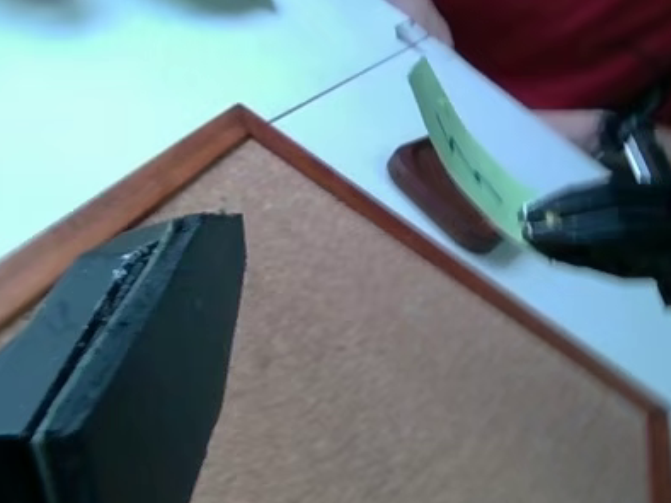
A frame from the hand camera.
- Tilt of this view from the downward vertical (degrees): 54 degrees
